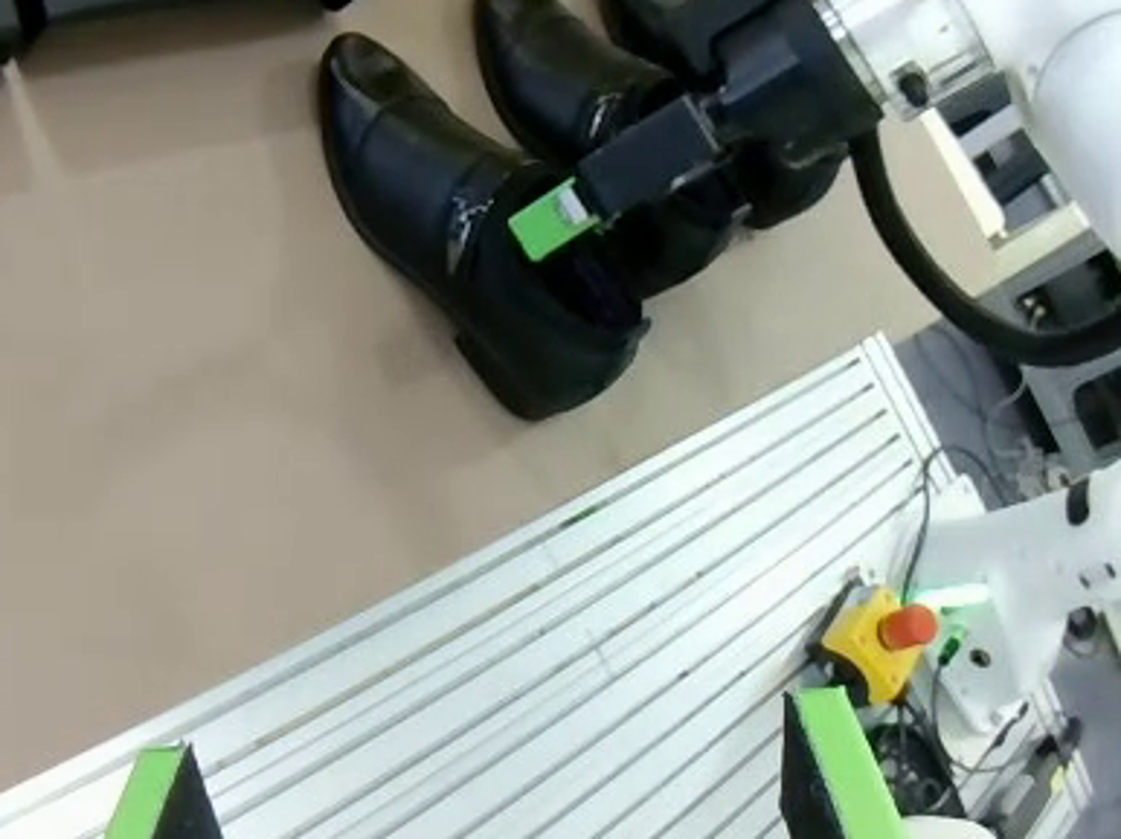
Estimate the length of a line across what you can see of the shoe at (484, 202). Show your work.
Actual size ≈ 10.1 cm
Edges: (402, 272), (535, 160)
Size in pixels = sqrt((535 - 402)^2 + (272 - 160)^2) = 174 px
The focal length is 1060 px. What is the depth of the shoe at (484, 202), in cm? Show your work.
Distance from the camera = focal length * actual size / size in pixels = 1060 * 10.1 / 174 = 61.5 cm
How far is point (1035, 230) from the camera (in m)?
1.339
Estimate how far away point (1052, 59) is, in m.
0.386
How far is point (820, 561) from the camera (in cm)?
92.6
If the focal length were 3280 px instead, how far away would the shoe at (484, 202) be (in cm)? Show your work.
Distance from the camera = focal length * actual size / size in pixels = 3280 * 10.1 / 174 = 190.4 cm
